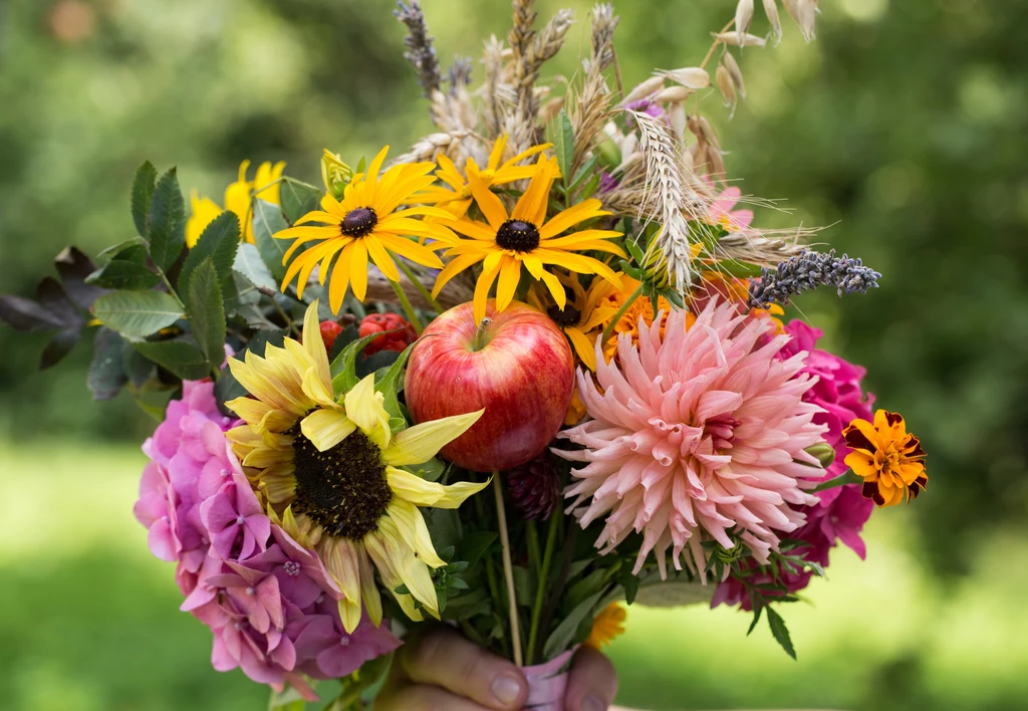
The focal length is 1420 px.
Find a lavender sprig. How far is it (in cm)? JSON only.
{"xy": [810, 278], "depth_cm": 55.6}
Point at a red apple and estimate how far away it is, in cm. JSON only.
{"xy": [493, 383], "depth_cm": 55.9}
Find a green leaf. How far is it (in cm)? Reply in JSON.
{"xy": [208, 311], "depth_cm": 61.4}
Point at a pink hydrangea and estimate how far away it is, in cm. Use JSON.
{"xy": [243, 557], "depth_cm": 58.4}
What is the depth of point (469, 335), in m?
0.583
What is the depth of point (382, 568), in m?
0.579
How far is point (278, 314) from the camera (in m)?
0.677
